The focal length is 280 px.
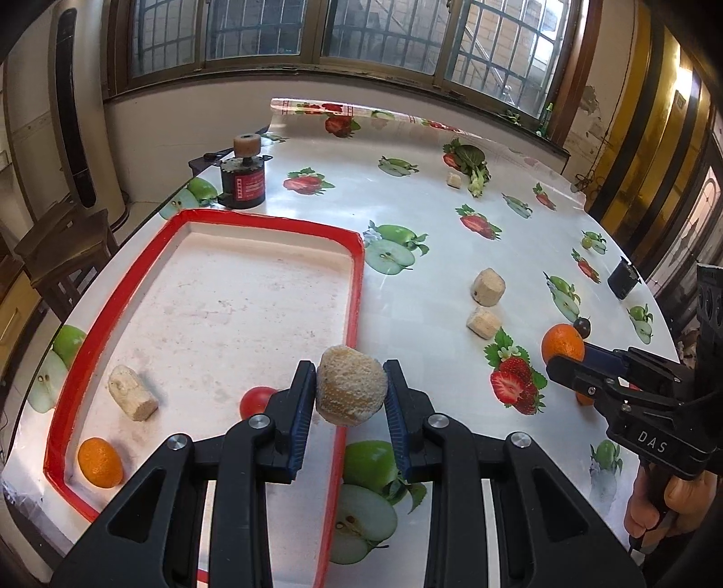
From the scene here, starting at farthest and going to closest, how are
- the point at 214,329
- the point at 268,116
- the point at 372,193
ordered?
the point at 268,116 → the point at 372,193 → the point at 214,329

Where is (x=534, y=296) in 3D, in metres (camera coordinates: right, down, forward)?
(0.241, 0.000, 0.300)

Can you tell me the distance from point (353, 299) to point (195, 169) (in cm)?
113.6

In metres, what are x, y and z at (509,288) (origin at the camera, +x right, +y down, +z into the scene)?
(0.199, -0.010, 0.300)

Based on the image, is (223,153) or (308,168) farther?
(223,153)

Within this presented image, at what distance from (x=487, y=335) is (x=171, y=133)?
5.969ft

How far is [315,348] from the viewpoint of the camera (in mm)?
214

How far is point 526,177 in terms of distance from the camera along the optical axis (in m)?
0.56

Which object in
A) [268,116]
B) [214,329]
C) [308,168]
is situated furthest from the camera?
[268,116]

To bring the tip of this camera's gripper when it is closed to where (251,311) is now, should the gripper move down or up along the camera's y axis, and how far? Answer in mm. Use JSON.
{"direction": "up", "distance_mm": 22}

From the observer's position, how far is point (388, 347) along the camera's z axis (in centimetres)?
22.6

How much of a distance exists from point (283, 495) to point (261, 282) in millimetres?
180

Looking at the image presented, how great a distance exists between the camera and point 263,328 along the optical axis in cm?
21.7

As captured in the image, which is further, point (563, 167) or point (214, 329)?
point (563, 167)

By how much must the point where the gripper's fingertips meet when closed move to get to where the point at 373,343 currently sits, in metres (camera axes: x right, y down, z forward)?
(0.021, 0.004, 0.095)

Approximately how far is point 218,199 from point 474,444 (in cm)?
35.4

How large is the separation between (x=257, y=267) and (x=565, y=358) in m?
0.27

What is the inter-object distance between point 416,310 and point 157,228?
29.6 cm

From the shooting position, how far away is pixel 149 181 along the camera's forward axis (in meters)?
1.45

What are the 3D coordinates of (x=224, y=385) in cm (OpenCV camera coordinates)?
(-8.8, 6.4, 18.0)

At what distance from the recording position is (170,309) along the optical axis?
8.33 inches

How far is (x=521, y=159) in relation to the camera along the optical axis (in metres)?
0.53

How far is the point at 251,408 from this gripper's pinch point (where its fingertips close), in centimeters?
6.8

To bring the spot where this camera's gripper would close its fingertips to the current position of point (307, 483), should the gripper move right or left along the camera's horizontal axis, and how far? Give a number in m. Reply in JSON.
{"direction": "left", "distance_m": 0.025}

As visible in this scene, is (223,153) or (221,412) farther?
(223,153)

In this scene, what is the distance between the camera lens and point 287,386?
18.9cm

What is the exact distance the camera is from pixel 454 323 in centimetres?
25.2
